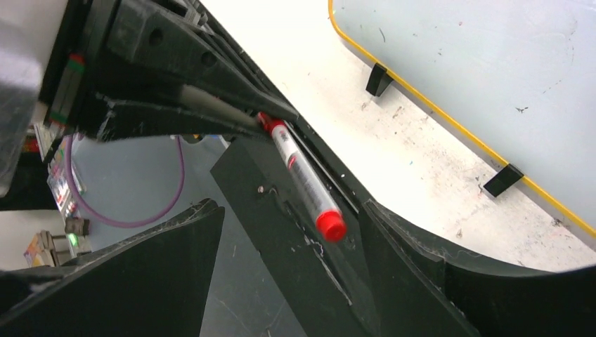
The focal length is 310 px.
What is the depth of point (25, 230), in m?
1.94
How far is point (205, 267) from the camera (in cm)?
11.9
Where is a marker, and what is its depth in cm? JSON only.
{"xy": [321, 206], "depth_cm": 12.3}
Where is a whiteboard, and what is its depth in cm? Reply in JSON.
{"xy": [495, 57], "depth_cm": 19.9}
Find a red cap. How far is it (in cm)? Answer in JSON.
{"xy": [332, 227], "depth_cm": 11.4}
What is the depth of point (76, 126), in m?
0.12
